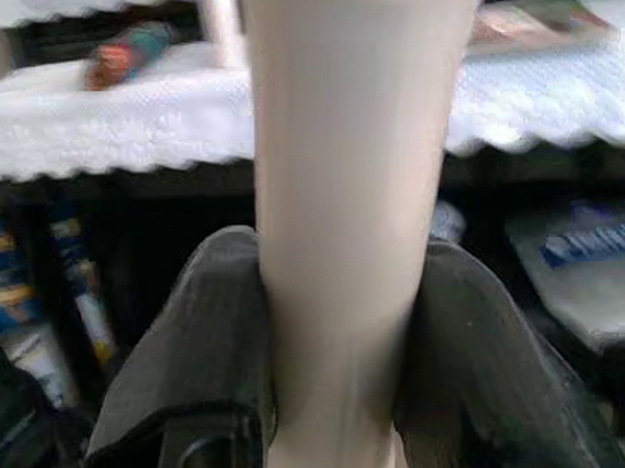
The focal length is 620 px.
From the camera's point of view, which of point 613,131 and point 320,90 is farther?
point 613,131

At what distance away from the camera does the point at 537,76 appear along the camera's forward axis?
2.072ft

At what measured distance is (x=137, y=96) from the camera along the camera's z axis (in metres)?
0.742

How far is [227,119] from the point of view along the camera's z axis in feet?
2.359

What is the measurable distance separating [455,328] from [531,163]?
0.650m

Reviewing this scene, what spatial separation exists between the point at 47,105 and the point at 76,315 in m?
0.439

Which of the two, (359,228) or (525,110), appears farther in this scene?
(525,110)

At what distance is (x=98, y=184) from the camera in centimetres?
79.5

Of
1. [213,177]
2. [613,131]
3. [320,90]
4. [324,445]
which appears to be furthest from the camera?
[213,177]

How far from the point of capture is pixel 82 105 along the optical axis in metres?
0.756

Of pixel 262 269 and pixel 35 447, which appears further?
pixel 35 447

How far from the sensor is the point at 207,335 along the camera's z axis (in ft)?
0.225

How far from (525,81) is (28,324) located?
868 millimetres

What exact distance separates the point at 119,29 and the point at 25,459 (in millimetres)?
656

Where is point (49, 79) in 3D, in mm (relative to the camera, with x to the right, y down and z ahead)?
(-387, -227, 881)

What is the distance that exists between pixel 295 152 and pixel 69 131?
0.780 meters

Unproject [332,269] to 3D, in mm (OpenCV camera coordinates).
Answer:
(2, 4, 71)

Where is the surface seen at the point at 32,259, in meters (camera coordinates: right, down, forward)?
(-0.462, 0.041, 0.999)

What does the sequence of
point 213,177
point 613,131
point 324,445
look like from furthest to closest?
1. point 213,177
2. point 613,131
3. point 324,445

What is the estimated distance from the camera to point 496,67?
63.7cm

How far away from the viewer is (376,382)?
82 mm

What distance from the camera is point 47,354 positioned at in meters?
1.110

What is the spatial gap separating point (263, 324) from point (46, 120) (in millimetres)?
791
